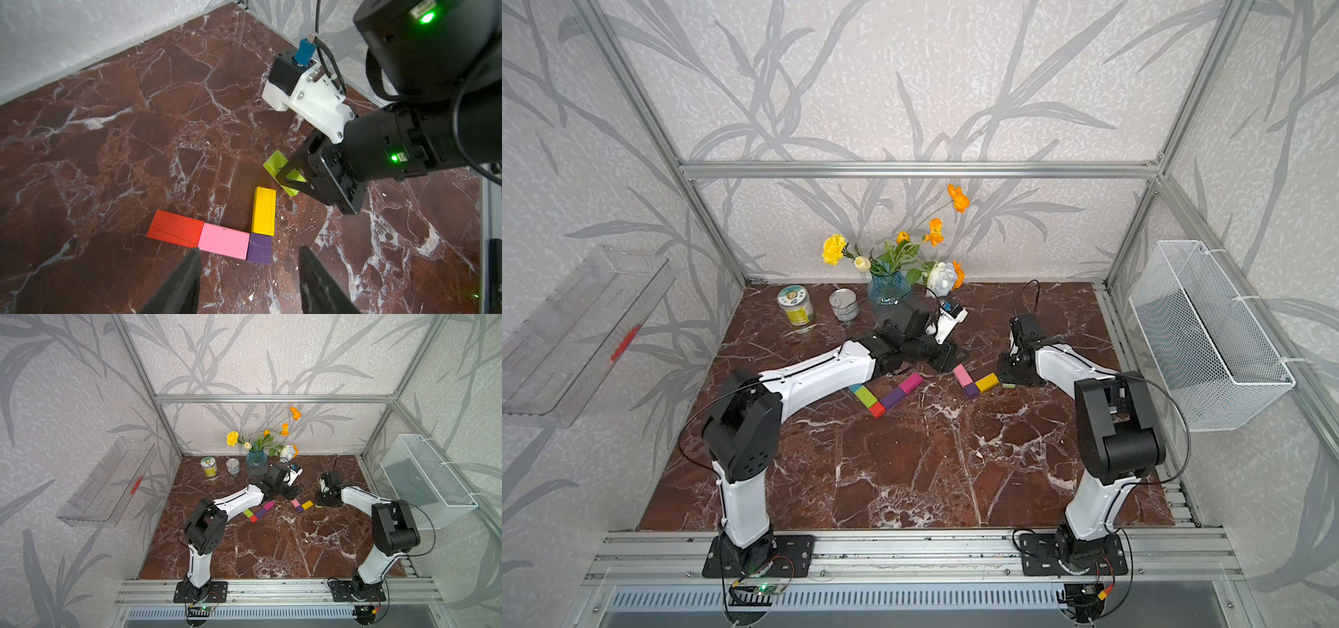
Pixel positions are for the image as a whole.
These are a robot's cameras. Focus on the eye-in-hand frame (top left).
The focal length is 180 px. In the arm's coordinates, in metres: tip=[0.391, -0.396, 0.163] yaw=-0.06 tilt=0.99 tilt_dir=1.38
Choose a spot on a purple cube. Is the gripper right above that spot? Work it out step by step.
Purple cube: at (259, 248)
Where the gripper would land: (228, 258)
Offset right in the picture ≈ 0.038 m
Offset up in the picture ≈ 0.010 m
Picture right, in the arm's axes = (cos(yaw), sin(yaw)) = (cos(-0.06), sin(-0.06)) = (0.998, -0.060)
Picture up, in the arm's axes = (-sin(yaw), cos(yaw)) = (0.060, 0.998)
Move = offset right × picture right + offset up × picture up = 0.038 × (0.998, -0.060) + 0.010 × (0.060, 0.998) = (0.039, 0.008) m
New position = tip + move = (0.391, -0.396) + (0.039, 0.008) = (0.430, -0.388) m
Length of the move = √(0.039² + 0.008²) = 0.040 m
Lined up (within 0.02 m)? 0.040 ≥ 0.02, so no
